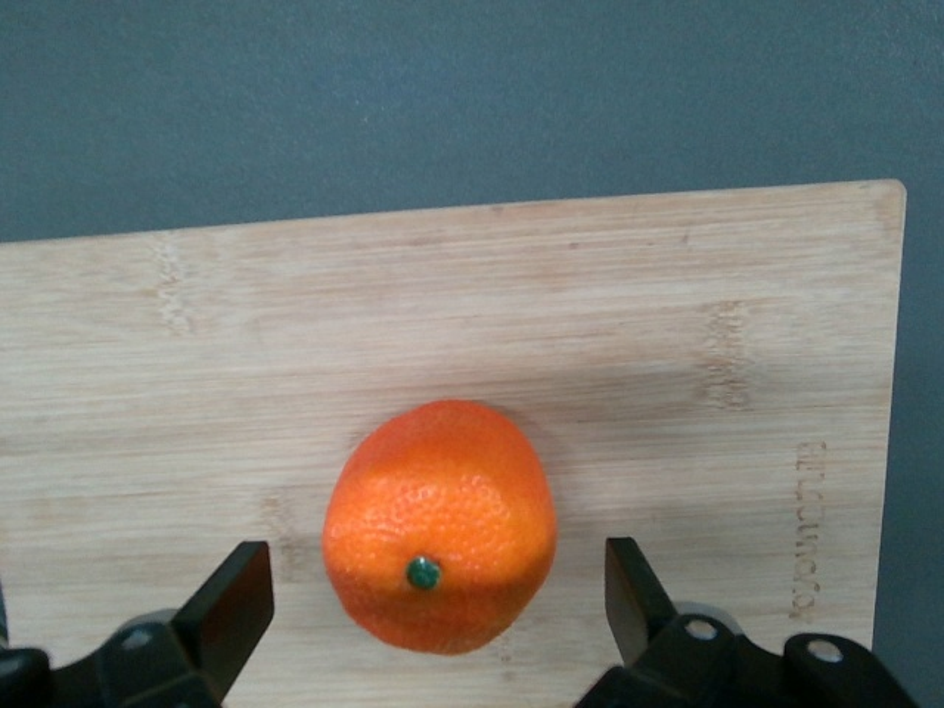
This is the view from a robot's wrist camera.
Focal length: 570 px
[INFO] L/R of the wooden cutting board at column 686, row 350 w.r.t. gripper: Right.
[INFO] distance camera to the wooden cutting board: 18.9 cm.
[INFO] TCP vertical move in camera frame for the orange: Up.
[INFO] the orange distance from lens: 14.5 cm.
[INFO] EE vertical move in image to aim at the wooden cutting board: Up.
